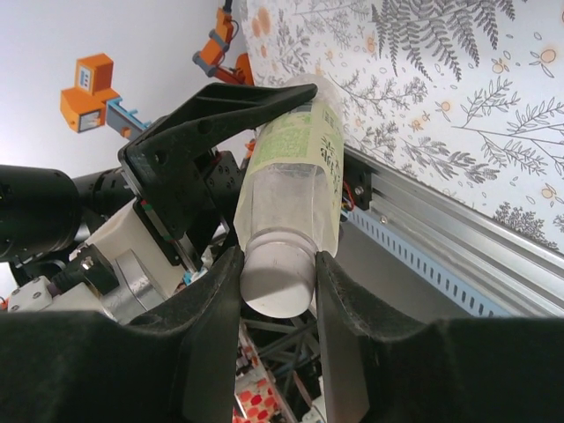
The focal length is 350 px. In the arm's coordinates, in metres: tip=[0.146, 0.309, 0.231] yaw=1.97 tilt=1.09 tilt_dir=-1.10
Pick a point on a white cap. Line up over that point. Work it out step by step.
White cap: pixel (278, 276)
Spot straight below the gripper: (324, 234)
Error right in the picture ≈ 0.015 m, ignoring height (the point only appears left of the landing spot because of the viewpoint)
Error up in the picture ≈ 0.013 m, ignoring height (the point only appears below the landing spot because of the viewpoint)
Picture right, in the arm's axes = (cos(yaw), sin(yaw)) = (cos(1.97), sin(1.97)) = (-0.389, 0.921)
Picture up, in the arm's axes = (-sin(yaw), cos(yaw)) = (-0.921, -0.389)
Move = error right * picture right + error up * picture up = 0.015 * (-0.389, 0.921) + 0.013 * (-0.921, -0.389) = (-0.018, 0.009) m
Target = tip + move = (0.146, 0.309) + (-0.018, 0.009) = (0.128, 0.318) m
Distance to move = sqrt((-0.018)^2 + 0.009^2) = 0.02012 m
Lined up before the move (within 0.02 m)? 0.02012 >= 0.02, so no
